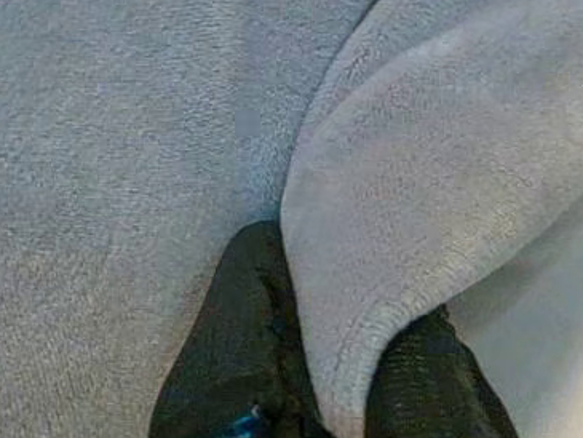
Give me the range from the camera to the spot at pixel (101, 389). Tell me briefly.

Roughly 3.3 inches.

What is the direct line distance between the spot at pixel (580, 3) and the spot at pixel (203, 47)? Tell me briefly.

Somewhere around 2.3 inches.

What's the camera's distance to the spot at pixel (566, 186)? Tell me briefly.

It's about 3.4 inches away.

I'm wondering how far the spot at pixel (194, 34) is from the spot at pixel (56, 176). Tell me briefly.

Roughly 1.2 inches.

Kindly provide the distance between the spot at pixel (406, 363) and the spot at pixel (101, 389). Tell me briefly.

It comes to 1.6 inches.

